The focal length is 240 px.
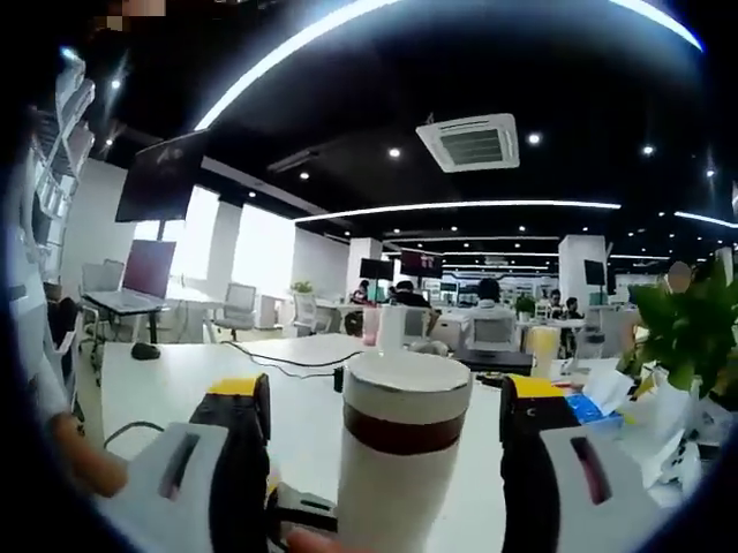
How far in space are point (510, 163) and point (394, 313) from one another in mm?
2535

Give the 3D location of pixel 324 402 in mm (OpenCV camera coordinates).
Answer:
(-127, 295, 468)

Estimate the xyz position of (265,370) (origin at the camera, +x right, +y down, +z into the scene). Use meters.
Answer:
(-0.328, 0.286, 0.587)

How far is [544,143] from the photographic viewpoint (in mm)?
2260

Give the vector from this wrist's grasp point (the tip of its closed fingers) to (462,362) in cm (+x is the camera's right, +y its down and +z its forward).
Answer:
(27.5, 27.5, 65.8)

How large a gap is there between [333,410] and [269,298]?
437.1cm

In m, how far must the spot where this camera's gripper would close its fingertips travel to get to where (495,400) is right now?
0.537

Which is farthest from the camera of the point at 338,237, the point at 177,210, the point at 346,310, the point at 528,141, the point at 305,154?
the point at 338,237

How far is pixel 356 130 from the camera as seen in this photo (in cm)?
273.0

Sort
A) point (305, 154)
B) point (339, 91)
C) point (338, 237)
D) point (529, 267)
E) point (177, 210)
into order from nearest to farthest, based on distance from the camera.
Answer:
point (177, 210) → point (339, 91) → point (305, 154) → point (529, 267) → point (338, 237)

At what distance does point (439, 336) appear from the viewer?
2604 mm

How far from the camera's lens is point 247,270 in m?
4.560

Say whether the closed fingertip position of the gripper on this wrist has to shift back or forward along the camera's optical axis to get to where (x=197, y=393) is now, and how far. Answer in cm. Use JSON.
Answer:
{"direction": "forward", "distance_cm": 21.9}

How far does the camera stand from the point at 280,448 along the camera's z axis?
0.273m

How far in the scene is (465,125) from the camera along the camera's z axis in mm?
1957

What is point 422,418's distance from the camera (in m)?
0.080

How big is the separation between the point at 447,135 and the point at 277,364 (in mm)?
2456

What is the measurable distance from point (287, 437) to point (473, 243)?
5721 millimetres

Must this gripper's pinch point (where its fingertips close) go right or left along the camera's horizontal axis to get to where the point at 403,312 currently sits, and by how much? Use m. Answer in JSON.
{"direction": "right", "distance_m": 0.071}

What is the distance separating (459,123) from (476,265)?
12.848 ft

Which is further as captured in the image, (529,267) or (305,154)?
(529,267)

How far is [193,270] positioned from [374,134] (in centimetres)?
376.7

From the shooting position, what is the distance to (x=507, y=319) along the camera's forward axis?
6.465 ft

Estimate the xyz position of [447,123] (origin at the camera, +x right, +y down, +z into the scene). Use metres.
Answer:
(0.634, -1.402, 1.983)

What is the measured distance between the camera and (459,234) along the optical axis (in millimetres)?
5512

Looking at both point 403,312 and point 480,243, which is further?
point 480,243

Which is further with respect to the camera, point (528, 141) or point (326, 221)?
point (326, 221)
